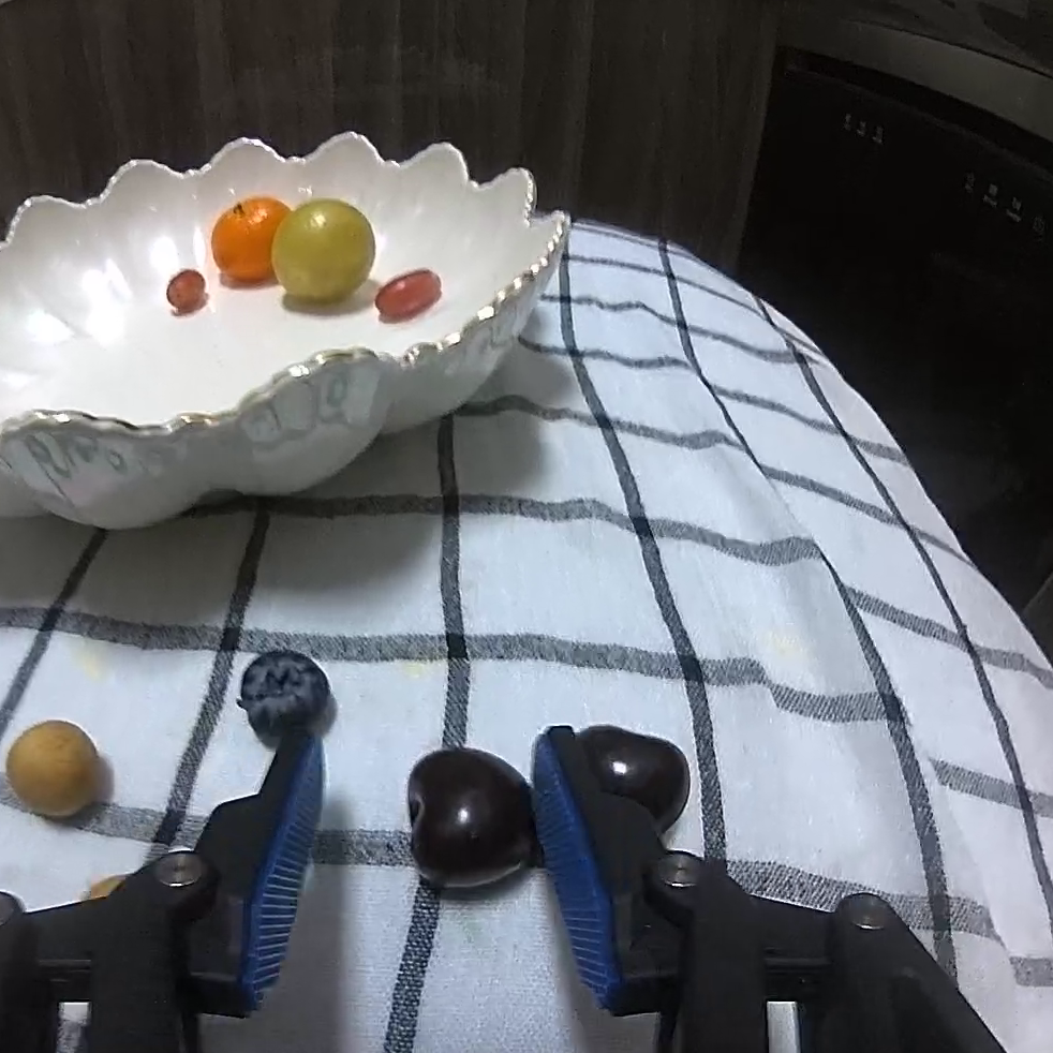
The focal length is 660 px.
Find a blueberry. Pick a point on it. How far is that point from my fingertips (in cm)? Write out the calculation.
Where the fingertips would meet: pixel (433, 750), depth: about 12.9 cm
Blueberry: pixel (286, 686), depth: about 14.6 cm
Forward = object depth - fingertip depth = 14.6 - 12.9 = 1.7 cm
Right of the fingertips: about -3.3 cm
Down from the fingertips: about -0.9 cm
Straight-line distance = sqrt(forward^2 + right^2 + down^2) = sqrt(1.7^2 + (-3.3)^2 + (-0.9)^2) = 3.8 cm
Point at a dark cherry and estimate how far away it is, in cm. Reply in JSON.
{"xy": [472, 820], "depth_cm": 11.6}
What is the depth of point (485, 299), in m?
0.243
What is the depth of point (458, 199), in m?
0.273
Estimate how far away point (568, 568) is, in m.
0.185
